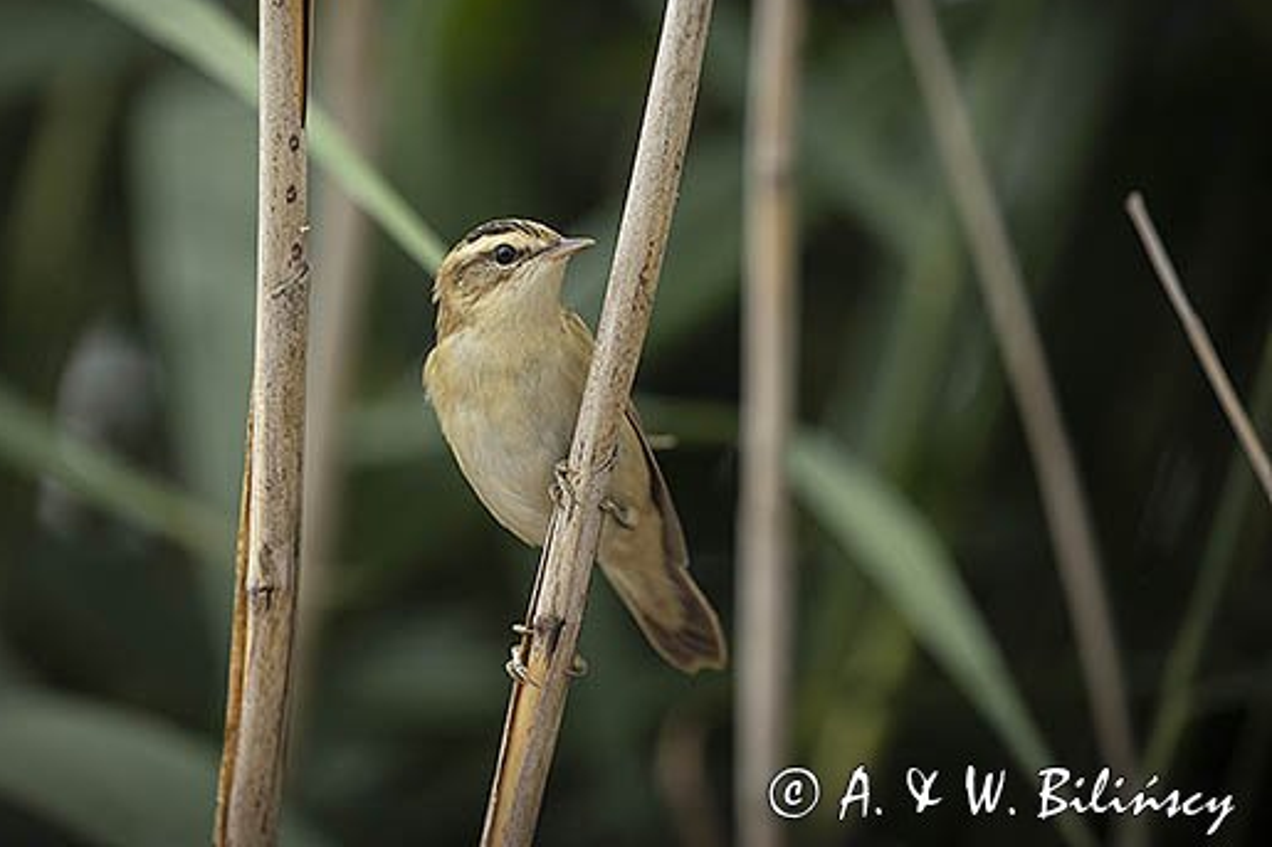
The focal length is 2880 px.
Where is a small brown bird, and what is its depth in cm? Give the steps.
Position in the image: (537, 413)
Endpoints: (453, 250), (695, 670)
Size in pixels = sqrt((695 - 453)^2 + (670 - 250)^2) = 485 px
Real size ≈ 11.6 cm
Distance = focal length * real size / size in pixels = 2880 * 11.6 / 485 = 68.9 cm
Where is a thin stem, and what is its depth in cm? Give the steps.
Position in the image: (1201, 344)
Endpoints: (1129, 196), (1270, 500)
Size in pixels = sqrt((1270 - 1129)^2 + (500 - 196)^2) = 335 px
Real size ≈ 7.4 cm
Distance = focal length * real size / size in pixels = 2880 * 7.4 / 335 = 63.6 cm
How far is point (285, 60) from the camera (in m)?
0.55
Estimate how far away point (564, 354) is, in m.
0.67
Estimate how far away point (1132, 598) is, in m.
1.00
